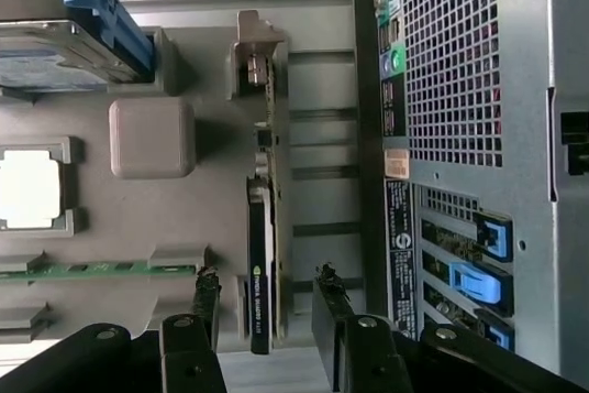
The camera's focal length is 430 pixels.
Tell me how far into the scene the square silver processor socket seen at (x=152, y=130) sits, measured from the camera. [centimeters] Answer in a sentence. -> The square silver processor socket seen at (x=152, y=130) has a depth from the camera of 15.3 centimeters.
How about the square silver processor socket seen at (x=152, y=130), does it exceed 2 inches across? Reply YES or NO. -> NO
